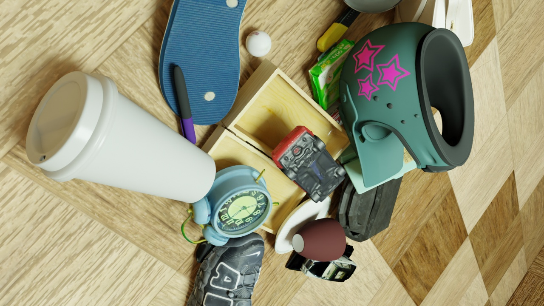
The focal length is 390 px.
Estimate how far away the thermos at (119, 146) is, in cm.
50.9
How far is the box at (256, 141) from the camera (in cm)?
68.9
